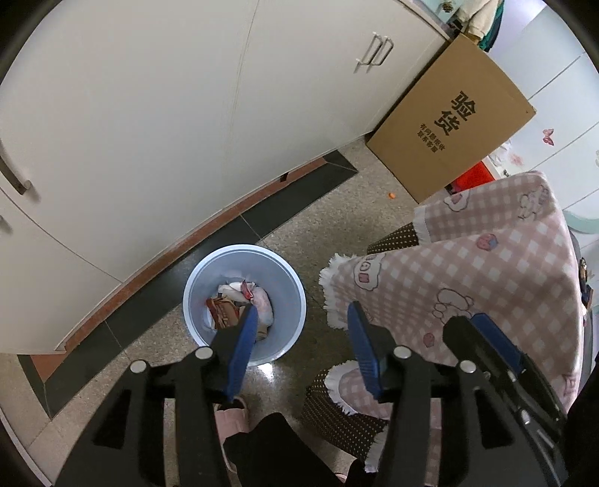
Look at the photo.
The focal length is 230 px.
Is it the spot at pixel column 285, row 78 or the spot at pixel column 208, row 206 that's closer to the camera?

spot at pixel column 285, row 78

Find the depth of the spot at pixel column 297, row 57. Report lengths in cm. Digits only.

30.9

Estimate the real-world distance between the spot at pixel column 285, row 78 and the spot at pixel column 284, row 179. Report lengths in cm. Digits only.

51.6

